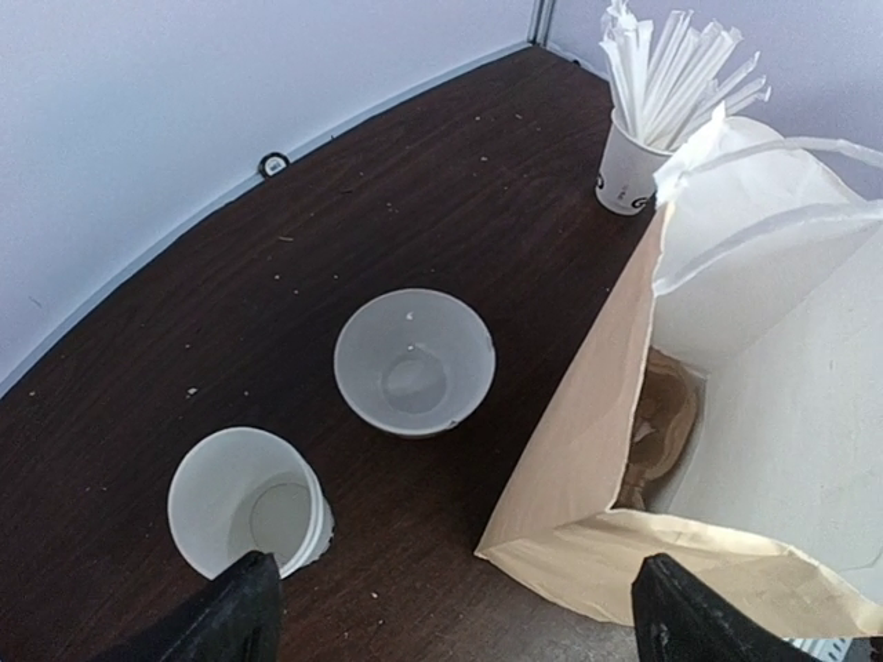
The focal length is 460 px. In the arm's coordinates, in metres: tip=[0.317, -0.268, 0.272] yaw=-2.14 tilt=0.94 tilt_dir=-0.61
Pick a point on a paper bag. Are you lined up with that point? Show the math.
Paper bag: at (752, 279)
Spot straight below the gripper: (437, 583)
Error right in the picture ≈ 0.191 m
Error up in the picture ≈ 0.163 m
Picture right, in the arm's axes = (cos(yaw), sin(yaw)) = (cos(-2.14), sin(-2.14)) = (-0.539, -0.842)
Picture up, in the arm's axes = (-sin(yaw), cos(yaw)) = (0.842, -0.539)
Move = error right * picture right + error up * picture up = 0.191 * (-0.539, -0.842) + 0.163 * (0.842, -0.539) = (0.034, -0.249) m
Goal = tip + move = (0.317, -0.268) + (0.034, -0.249) = (0.351, -0.517) m
Distance to move = sqrt(0.034^2 + (-0.249)^2) = 0.251 m
Lined up (within 0.02 m)? 0.251 >= 0.02, so no
